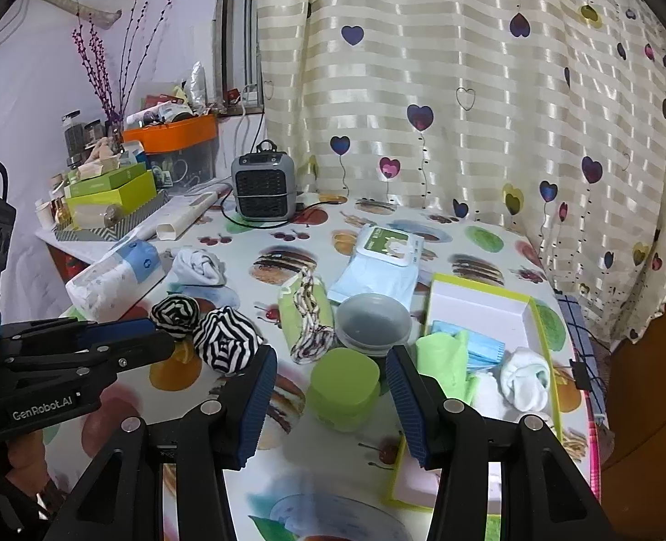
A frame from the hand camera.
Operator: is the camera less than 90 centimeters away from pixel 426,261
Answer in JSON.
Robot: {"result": true}
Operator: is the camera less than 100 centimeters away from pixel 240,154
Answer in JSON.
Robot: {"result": true}
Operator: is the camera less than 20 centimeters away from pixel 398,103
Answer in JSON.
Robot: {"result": false}
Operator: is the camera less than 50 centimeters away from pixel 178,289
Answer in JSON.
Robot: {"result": true}
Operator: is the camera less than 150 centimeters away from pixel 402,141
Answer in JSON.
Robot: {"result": true}
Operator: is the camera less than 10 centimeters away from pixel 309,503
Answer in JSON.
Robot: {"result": false}
